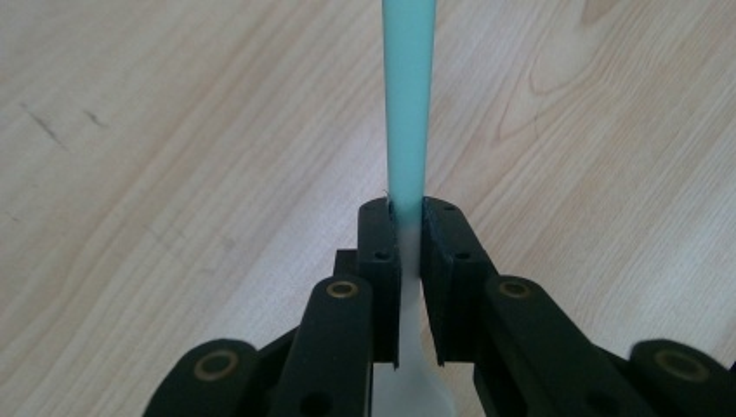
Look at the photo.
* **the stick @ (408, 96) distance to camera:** 8.1 cm
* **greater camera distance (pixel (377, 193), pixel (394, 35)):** pixel (377, 193)
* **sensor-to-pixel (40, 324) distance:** 17.9 cm
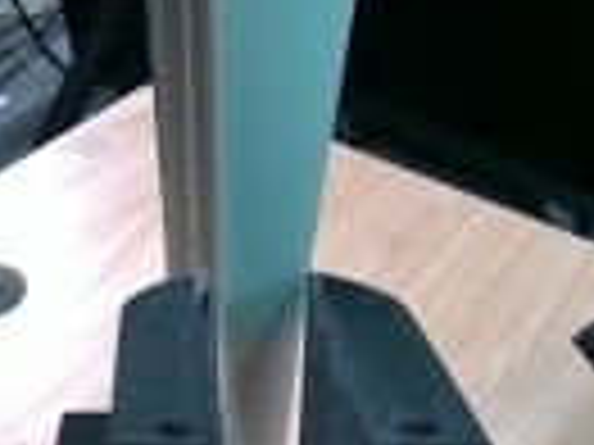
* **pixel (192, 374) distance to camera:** 8.5 cm
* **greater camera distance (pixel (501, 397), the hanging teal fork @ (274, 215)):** pixel (501, 397)
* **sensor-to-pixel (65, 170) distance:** 63.5 cm
